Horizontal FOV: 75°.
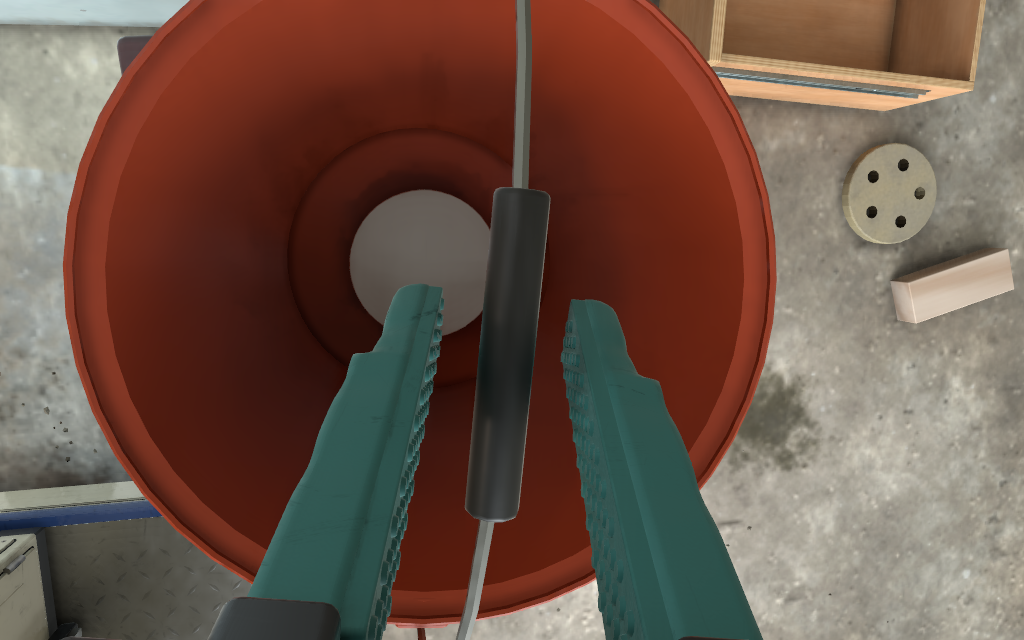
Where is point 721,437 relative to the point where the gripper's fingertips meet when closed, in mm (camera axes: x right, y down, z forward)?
(96, 52, 133)

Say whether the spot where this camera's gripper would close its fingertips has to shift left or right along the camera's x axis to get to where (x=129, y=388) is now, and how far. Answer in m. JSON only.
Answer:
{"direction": "left", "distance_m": 0.145}

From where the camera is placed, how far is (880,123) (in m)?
1.147

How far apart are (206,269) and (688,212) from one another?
247 millimetres

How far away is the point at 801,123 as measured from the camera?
1122 mm

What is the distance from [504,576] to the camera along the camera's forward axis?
299 mm

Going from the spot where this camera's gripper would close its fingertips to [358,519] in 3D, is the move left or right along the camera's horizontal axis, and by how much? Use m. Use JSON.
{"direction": "left", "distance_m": 0.018}

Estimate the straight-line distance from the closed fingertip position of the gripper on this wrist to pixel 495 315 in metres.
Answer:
0.031

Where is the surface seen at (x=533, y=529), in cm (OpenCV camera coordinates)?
(1.0, 10.2, 32.8)

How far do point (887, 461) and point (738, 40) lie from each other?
31.36 inches

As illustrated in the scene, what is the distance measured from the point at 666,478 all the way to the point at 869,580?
141.4 centimetres

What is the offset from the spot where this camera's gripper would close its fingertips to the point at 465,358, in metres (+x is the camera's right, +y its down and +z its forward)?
(-0.036, 0.030, 0.376)

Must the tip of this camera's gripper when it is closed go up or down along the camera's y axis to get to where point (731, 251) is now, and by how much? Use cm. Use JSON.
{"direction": "up", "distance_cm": 3.1}

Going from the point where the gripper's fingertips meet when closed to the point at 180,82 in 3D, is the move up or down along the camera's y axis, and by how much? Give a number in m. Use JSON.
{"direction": "up", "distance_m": 0.090}

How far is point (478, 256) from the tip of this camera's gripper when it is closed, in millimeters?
326

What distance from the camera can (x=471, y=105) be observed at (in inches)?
17.36

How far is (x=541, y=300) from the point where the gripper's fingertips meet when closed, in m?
0.381

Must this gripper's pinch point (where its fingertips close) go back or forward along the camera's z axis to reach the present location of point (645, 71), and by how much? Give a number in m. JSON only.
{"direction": "forward", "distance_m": 0.123}

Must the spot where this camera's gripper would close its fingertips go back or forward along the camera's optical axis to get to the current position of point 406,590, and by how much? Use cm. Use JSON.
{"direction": "forward", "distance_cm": 12.0}

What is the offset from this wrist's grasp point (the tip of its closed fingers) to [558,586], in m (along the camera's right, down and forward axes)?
(0.022, 0.117, 0.128)
